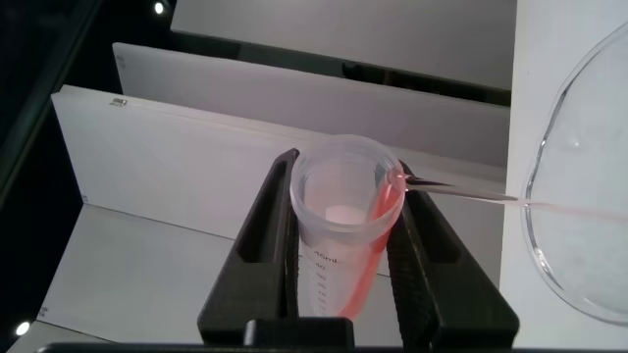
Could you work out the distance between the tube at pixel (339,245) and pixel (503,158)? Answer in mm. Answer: about 1096 millimetres
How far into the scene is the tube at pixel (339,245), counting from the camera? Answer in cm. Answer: about 9.4 centimetres
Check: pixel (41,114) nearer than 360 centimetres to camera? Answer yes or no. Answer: yes
